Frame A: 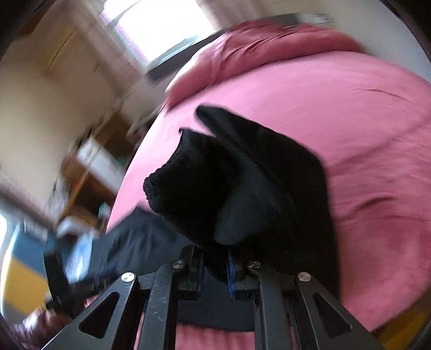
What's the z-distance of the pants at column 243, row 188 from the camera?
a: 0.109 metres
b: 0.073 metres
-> a
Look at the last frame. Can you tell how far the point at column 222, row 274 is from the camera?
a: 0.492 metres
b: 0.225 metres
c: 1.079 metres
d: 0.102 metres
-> d
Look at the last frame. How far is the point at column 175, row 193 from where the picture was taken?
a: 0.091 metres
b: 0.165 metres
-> a
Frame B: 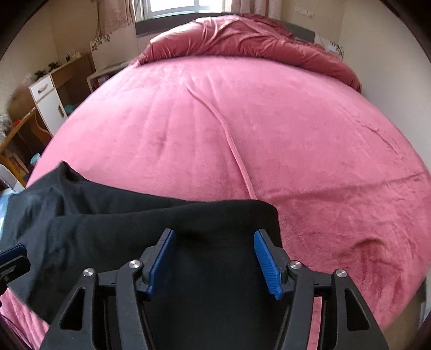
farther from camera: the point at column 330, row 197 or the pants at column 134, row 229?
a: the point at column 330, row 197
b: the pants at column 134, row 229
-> a
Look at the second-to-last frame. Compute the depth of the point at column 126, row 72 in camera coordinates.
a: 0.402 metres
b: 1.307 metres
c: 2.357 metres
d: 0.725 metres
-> b
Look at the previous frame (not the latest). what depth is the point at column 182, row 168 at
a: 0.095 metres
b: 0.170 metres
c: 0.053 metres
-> a
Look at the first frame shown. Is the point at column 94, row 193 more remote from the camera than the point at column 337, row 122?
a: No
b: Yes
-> b
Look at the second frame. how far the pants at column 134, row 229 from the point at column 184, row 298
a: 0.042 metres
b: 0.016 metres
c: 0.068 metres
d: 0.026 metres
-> c
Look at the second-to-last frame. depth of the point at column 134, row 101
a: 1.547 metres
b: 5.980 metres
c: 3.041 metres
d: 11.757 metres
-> a
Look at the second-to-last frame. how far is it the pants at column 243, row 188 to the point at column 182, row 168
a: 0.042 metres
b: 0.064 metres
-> a
